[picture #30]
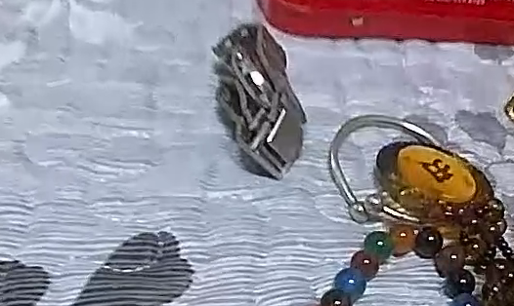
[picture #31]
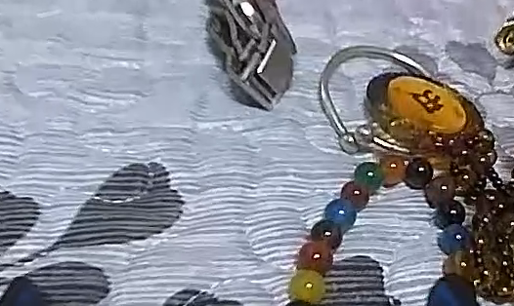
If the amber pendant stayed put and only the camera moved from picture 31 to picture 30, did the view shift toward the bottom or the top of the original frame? the top
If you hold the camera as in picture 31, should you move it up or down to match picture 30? up
